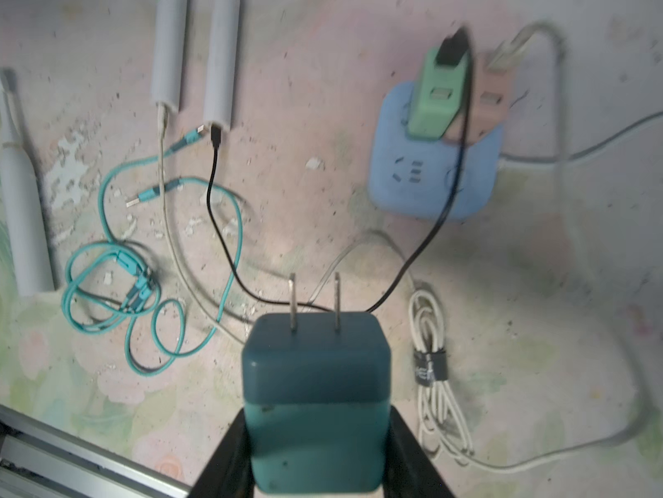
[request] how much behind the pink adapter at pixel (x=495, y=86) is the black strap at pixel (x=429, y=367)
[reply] approximately 4.5 cm
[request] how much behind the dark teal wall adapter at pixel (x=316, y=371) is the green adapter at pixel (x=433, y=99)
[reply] approximately 11.8 cm
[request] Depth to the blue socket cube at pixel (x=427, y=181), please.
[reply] approximately 23.1 cm
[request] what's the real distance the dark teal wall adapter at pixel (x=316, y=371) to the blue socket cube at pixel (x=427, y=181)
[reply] approximately 19.5 cm
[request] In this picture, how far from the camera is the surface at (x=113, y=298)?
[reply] approximately 25.6 cm
